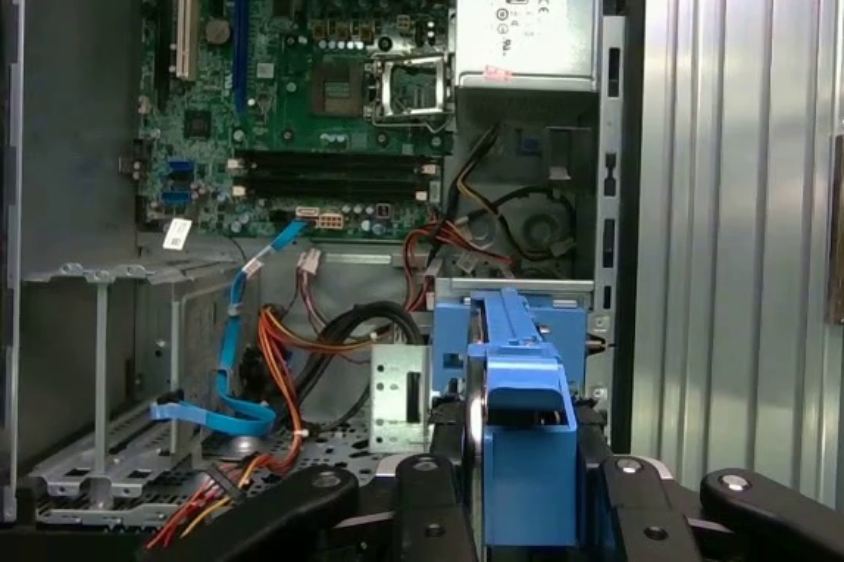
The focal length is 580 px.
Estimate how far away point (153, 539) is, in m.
0.304
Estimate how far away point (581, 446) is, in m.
0.129
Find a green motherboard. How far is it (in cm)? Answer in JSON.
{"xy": [269, 124], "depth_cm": 45.7}
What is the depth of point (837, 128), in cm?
48.0
